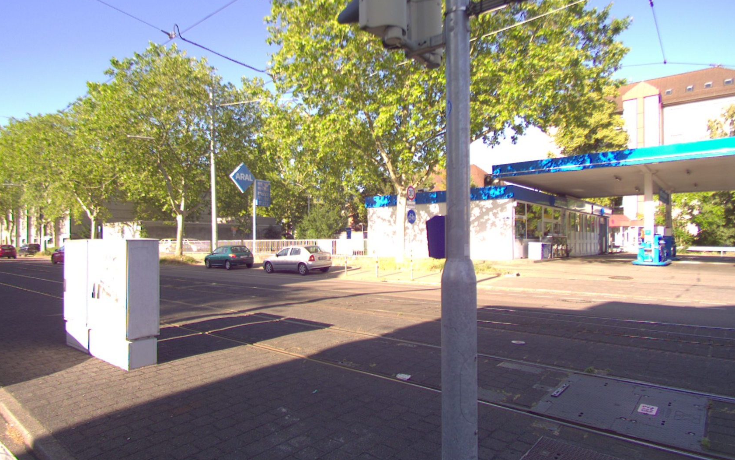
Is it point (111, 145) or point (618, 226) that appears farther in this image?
point (618, 226)

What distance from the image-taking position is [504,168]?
23.3 meters

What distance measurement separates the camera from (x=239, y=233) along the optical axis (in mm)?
53401

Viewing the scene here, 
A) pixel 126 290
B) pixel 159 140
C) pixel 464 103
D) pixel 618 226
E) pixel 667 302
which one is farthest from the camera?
pixel 618 226

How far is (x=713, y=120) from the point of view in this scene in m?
46.8

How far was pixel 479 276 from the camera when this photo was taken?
18.1 m

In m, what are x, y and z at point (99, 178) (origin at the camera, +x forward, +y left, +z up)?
(33.83, 21.55, 3.98)

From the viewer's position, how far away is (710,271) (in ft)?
61.1

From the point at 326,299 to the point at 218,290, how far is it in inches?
155

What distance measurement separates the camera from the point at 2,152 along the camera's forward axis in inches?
1938

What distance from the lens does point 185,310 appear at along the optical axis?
882cm

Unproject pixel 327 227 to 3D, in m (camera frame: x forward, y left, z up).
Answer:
(31.75, 2.95, 0.14)

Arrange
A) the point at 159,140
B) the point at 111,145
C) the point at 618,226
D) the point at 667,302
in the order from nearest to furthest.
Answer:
the point at 667,302 < the point at 111,145 < the point at 159,140 < the point at 618,226

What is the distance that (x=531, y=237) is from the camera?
2604 centimetres

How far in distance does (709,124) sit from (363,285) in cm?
4985

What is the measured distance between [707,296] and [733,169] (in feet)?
46.0

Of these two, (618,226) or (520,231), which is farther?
(618,226)

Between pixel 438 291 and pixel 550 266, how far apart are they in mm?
8988

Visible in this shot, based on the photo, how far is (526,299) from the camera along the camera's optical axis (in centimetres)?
1129

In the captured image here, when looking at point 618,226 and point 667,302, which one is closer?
point 667,302

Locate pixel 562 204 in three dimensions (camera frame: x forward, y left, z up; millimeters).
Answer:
(29735, -12879, 1610)

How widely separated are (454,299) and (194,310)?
6003mm

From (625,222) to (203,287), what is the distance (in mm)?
49415
